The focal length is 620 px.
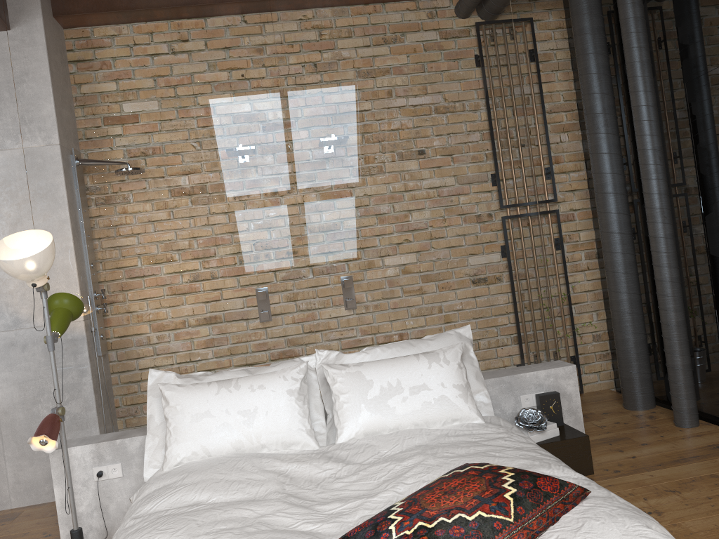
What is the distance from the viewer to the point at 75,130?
11.0ft

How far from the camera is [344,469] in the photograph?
2536 millimetres

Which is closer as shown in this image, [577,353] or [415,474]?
[415,474]

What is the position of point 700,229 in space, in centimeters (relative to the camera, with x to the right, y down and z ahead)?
(199, -23, 364)

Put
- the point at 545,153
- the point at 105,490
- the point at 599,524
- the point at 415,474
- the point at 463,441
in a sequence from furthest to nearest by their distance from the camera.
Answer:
the point at 545,153, the point at 105,490, the point at 463,441, the point at 415,474, the point at 599,524

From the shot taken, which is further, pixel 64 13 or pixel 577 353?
pixel 577 353

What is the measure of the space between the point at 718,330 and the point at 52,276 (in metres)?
3.75

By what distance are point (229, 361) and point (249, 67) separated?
1.65 m

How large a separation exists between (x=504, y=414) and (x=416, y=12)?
2343 mm

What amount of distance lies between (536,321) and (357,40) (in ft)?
6.36

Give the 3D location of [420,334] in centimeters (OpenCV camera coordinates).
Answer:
(35, 37, 359)

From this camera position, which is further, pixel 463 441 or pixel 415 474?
pixel 463 441

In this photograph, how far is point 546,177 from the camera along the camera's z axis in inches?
186

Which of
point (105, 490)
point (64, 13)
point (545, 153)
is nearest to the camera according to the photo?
point (105, 490)

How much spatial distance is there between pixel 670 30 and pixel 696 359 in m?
1.99

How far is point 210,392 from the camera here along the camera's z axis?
291 centimetres

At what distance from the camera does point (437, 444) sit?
2.62 m

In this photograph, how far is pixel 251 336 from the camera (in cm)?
347

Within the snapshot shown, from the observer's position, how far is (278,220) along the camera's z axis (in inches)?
138

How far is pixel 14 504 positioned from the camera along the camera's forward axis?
3.89 m

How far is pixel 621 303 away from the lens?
4.16 metres

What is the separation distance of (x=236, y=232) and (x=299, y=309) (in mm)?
556

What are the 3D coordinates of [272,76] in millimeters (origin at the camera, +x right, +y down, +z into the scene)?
(-492, -1084, 3502)
